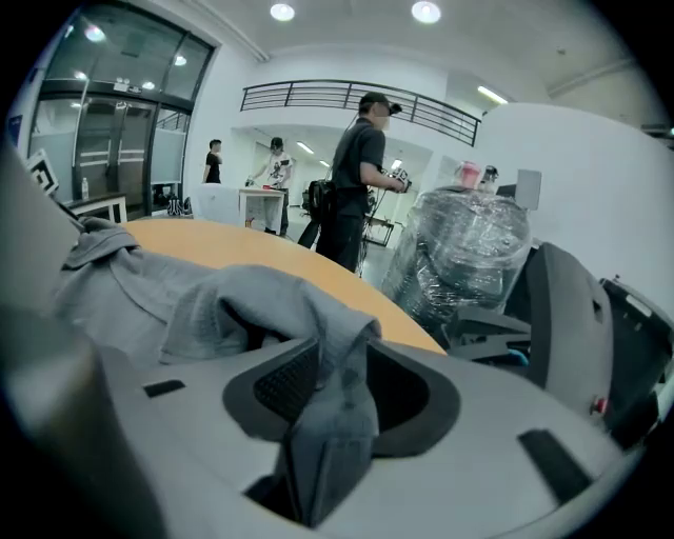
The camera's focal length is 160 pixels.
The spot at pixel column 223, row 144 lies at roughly 321cm from the camera.
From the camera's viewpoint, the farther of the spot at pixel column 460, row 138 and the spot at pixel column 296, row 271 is the spot at pixel column 460, row 138.
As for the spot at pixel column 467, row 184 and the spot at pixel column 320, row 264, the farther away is the spot at pixel column 467, row 184.
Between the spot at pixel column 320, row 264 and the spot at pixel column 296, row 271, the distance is 6cm.
